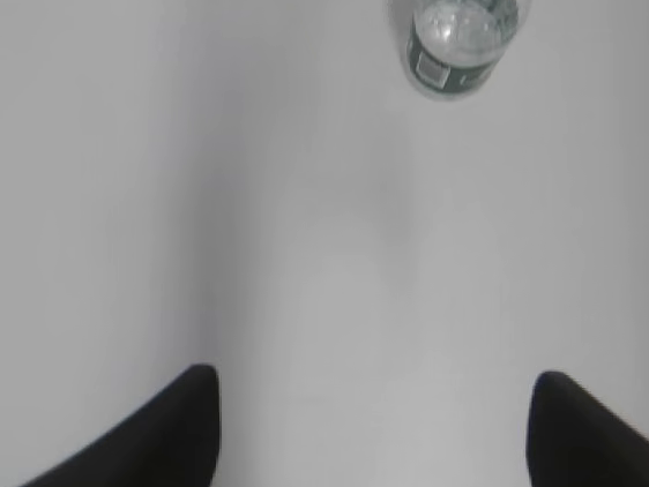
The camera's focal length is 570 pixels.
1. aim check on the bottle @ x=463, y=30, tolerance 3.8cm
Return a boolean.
False
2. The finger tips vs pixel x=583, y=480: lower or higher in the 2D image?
Higher.
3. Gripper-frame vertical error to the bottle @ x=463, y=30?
Up 7.0cm.
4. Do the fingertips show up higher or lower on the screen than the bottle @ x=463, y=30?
Lower.
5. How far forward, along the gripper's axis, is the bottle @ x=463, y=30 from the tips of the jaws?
26.2cm.
